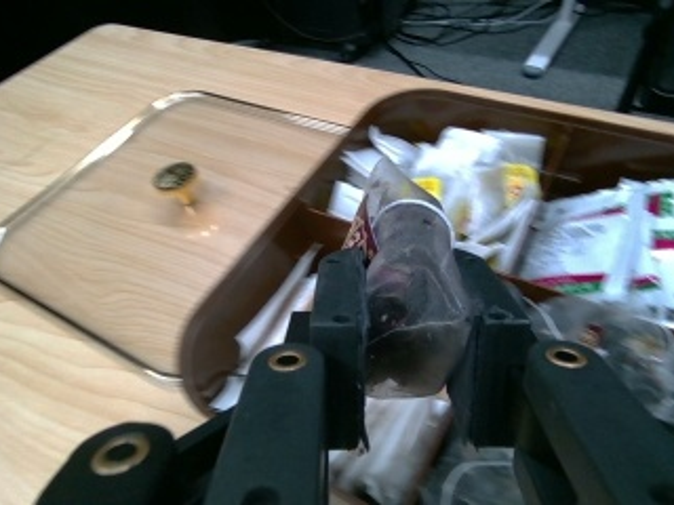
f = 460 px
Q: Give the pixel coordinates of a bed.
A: I can't see the bed here.
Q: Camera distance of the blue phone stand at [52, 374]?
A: This image doesn't seem to have a blue phone stand in it.
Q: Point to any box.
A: [262, 261]
